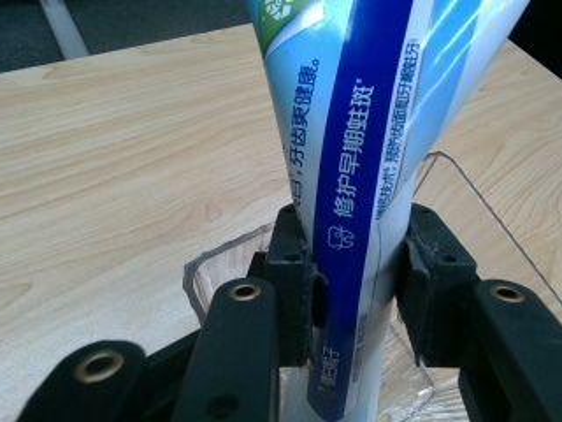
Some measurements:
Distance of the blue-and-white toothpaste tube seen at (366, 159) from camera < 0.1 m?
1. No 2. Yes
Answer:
2.
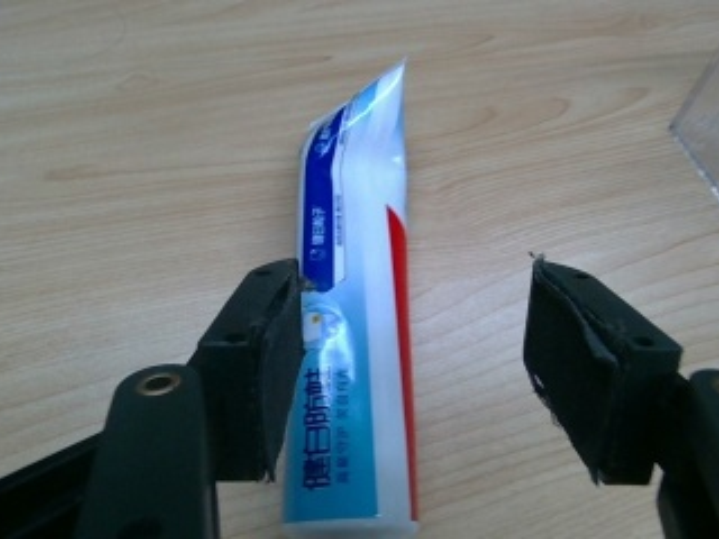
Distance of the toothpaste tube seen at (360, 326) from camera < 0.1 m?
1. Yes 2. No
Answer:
2.
